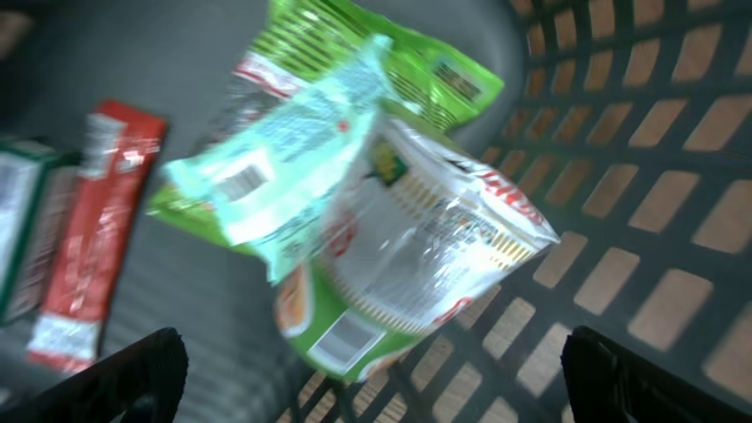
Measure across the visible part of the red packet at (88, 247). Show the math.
True size ≈ 15.7 cm
Endpoints: (53, 366), (131, 108)
Size in pixels = sqrt((131 - 53)^2 + (366 - 108)^2) = 270 px
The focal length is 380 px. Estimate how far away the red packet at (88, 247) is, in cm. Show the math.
Depth = focal length * true size / size in pixels = 380 * 15.7 / 270 = 22.1 cm
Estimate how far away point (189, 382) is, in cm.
25.2
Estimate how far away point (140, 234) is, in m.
0.224
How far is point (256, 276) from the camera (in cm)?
24.7
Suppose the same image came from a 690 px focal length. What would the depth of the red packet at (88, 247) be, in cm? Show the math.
Depth = focal length * true size / size in pixels = 690 * 15.7 / 270 = 40.1 cm
